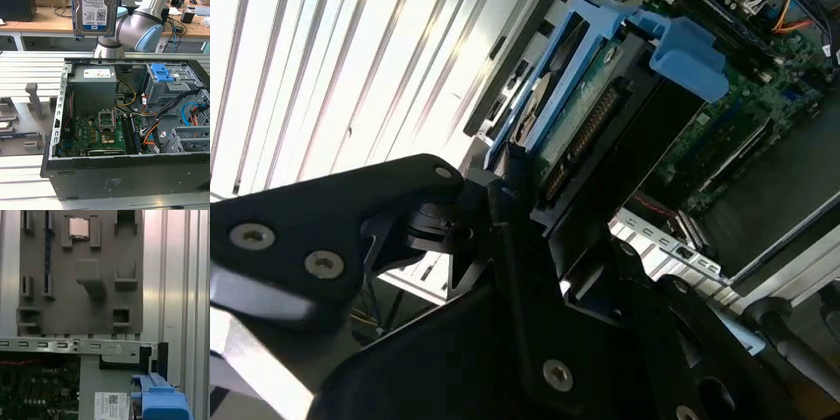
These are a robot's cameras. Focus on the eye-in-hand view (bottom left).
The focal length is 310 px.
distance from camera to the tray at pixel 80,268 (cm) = 40
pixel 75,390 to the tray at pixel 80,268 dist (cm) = 21
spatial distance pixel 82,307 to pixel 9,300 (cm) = 13
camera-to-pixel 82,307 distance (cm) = 53
